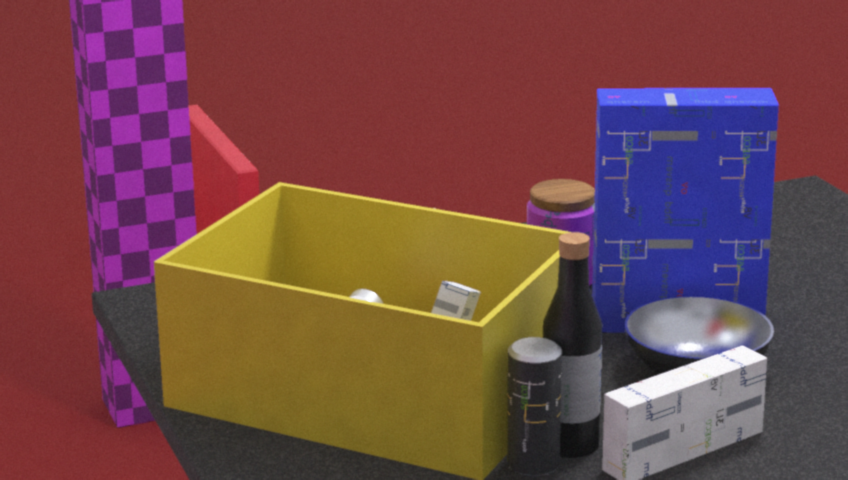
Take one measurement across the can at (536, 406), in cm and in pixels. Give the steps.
True size ≈ 5.2 cm
Edge pixels: (508, 406), (560, 407)
Apparent size = √((560 − 508)² + (407 − 406)²) = 52 px
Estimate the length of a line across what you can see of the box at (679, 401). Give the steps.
True size ≈ 9.5 cm
Edge pixels: (669, 371), (698, 455)
Apparent size = √((698 − 669)² + (455 − 371)²) = 89 px
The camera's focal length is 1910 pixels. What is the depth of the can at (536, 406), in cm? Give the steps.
Depth = focal length × true size / apparent size = 1910 × 5.2 / 52 = 191.0 cm
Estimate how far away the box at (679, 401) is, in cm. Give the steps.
Depth = focal length × true size / apparent size = 1910 × 9.5 / 89 = 203.9 cm
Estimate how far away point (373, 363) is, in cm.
192.6
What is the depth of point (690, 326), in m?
2.19
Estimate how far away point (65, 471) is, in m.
3.40
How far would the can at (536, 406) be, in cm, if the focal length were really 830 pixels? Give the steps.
Depth = focal length × true size / apparent size = 830 × 5.2 / 52 = 83.0 cm
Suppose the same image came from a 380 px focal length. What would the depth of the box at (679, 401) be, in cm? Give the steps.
Depth = focal length × true size / apparent size = 380 × 9.5 / 89 = 40.6 cm
